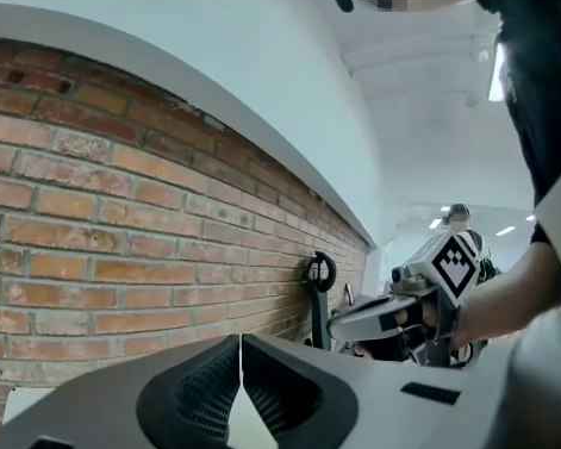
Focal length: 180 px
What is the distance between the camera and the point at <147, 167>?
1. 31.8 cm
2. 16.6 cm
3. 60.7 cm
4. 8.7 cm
1.

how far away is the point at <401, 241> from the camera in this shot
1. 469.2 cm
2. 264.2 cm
1.

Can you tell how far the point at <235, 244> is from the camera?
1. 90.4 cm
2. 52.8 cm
2.

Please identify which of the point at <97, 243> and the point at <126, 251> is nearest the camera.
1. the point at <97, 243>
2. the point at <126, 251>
1.

